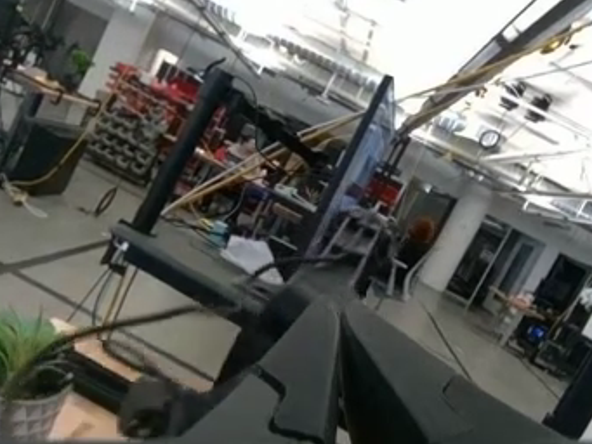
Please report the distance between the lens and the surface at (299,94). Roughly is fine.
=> ~210 inches
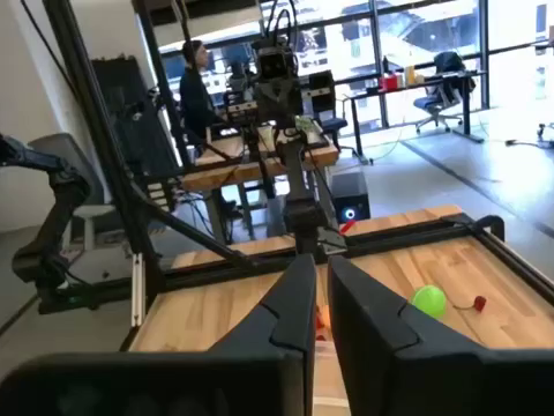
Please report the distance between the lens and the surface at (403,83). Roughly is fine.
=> ~161 inches
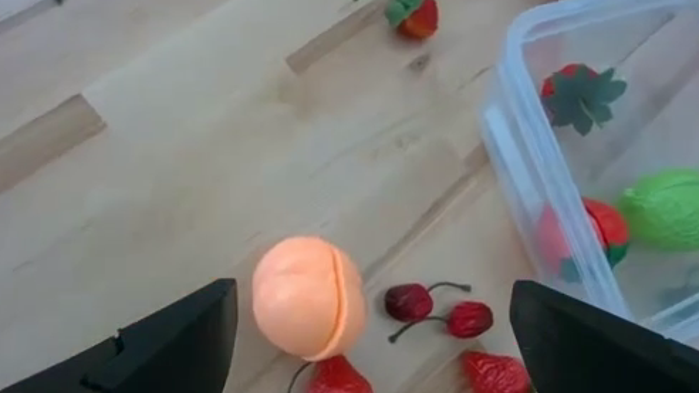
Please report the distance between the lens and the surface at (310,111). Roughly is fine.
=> ~10 inches
